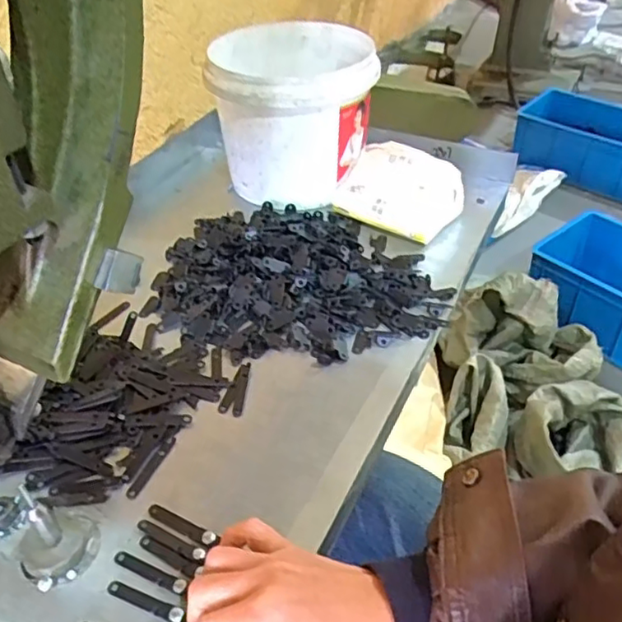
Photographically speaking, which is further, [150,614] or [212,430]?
[212,430]

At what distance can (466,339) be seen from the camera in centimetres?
147.5

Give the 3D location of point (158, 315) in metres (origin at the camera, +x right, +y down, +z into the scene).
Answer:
(-0.142, 0.004, 0.577)

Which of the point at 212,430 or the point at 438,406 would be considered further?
the point at 438,406

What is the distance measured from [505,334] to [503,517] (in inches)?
48.20

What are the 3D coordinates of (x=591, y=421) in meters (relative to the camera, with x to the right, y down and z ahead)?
(0.627, 0.248, 1.387)

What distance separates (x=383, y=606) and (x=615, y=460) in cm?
114.3

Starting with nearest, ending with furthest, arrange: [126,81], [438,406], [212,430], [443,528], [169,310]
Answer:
[126,81]
[443,528]
[212,430]
[169,310]
[438,406]

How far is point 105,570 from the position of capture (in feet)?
1.284

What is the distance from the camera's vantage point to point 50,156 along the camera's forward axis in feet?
0.945

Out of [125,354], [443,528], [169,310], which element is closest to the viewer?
[443,528]

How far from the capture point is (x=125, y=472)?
1.465ft

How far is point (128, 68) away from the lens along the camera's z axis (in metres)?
0.275

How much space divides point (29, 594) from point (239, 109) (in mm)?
472

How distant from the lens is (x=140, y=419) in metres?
0.473

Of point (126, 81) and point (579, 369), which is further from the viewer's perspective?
point (579, 369)

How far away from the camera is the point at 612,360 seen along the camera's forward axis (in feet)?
5.110

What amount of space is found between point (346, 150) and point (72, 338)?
0.459m

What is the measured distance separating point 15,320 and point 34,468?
18.1 centimetres

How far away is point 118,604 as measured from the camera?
0.376 m

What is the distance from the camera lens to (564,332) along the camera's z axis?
4.863ft

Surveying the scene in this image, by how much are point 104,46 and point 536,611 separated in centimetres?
34.5

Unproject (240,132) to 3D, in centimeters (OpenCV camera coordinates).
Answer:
(-7.6, -19.1, 66.6)
